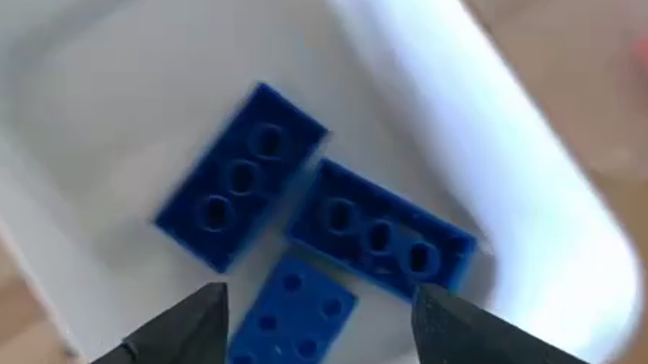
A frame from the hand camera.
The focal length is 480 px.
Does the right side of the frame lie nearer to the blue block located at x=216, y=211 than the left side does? no
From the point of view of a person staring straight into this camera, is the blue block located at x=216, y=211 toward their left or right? right
